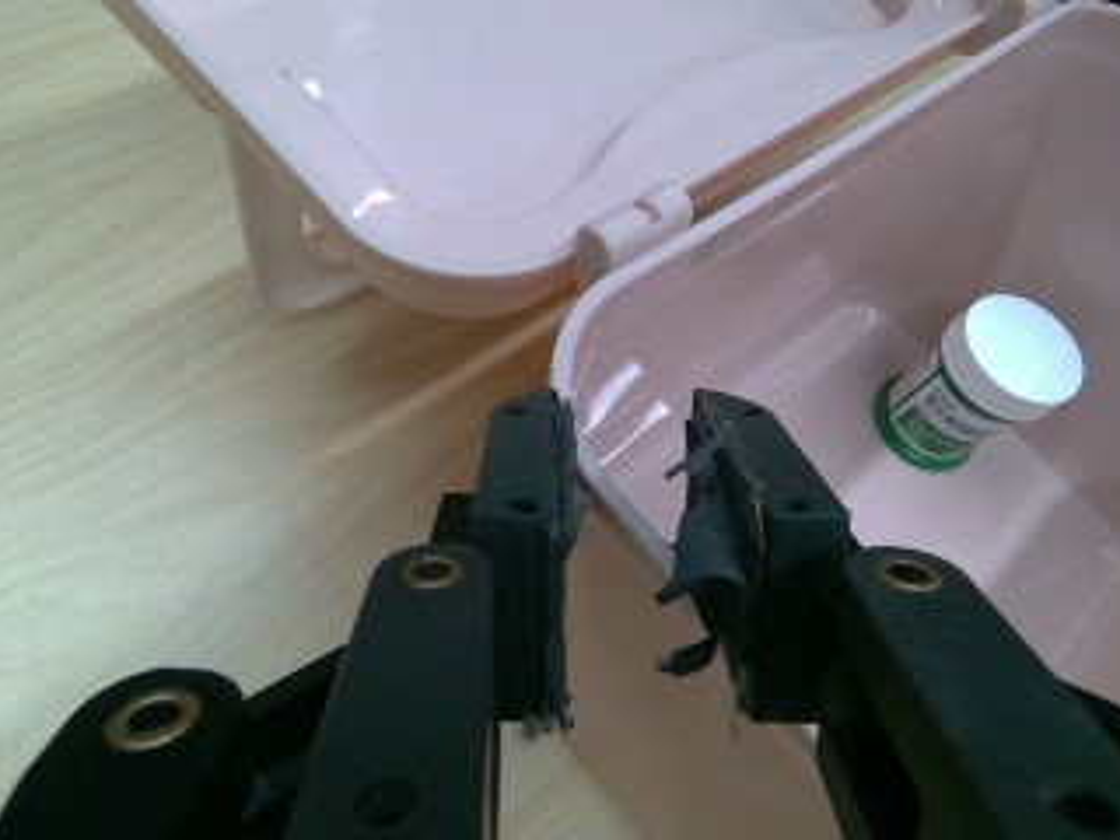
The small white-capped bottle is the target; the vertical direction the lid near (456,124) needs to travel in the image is down.
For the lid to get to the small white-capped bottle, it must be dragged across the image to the right.
